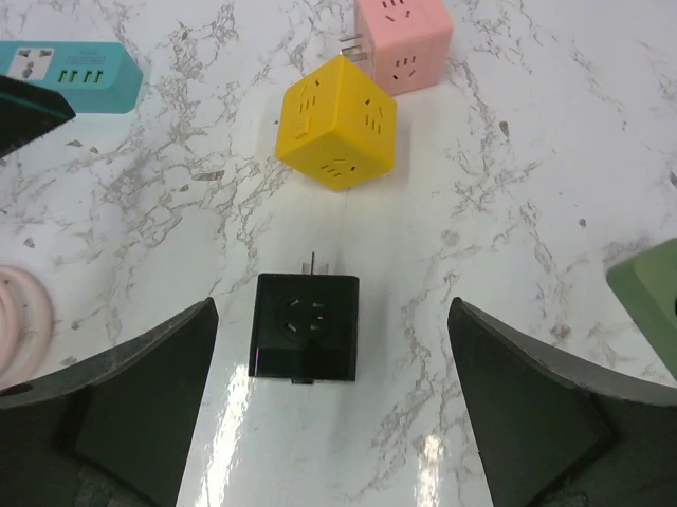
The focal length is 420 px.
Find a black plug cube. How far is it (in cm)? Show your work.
Pixel: (305, 326)
Edge pixels: (300, 383), (309, 274)
Apparent size = √((309 - 300)² + (383 - 274)²) = 109 px
True size ≈ 6.0 cm
Distance from the camera = focal length · true size / apparent size = 420 · 6.0 / 109 = 23.1 cm
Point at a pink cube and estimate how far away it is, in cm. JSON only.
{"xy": [401, 41], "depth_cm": 29.2}
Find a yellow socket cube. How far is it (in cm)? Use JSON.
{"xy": [336, 123], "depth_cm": 24.4}
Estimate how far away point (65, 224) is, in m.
0.324
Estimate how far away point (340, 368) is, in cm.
21.9
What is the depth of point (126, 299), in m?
0.301
